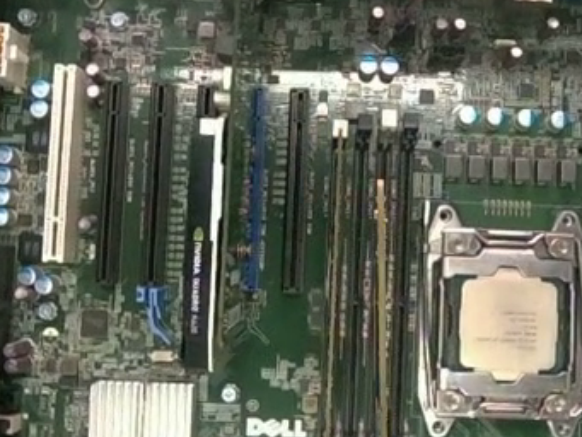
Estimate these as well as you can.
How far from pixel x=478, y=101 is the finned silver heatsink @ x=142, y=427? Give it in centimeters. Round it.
about 21 cm
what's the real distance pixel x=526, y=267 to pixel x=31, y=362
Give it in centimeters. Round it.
about 22 cm
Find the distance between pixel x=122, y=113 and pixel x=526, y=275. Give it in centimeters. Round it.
about 19 cm
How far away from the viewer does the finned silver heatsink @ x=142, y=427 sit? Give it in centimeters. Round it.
about 30 cm
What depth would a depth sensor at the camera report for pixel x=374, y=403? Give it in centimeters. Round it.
about 30 cm
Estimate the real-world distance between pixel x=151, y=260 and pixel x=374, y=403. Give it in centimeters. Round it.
about 12 cm
